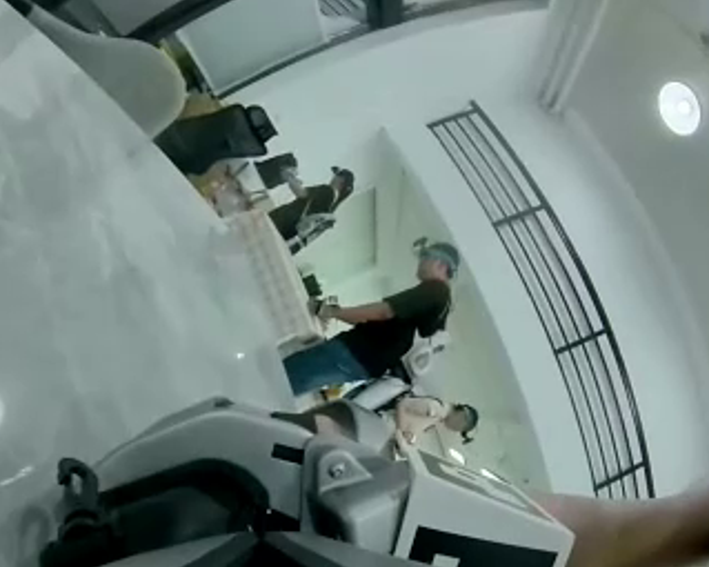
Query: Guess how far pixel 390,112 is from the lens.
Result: Approx. 3916 millimetres
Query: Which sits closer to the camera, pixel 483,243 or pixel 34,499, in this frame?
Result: Pixel 34,499
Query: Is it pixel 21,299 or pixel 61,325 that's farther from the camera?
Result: Pixel 61,325
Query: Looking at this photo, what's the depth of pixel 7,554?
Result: Approx. 56 millimetres
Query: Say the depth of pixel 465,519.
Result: Approx. 98 millimetres
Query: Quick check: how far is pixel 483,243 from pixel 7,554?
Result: Approx. 3965 millimetres
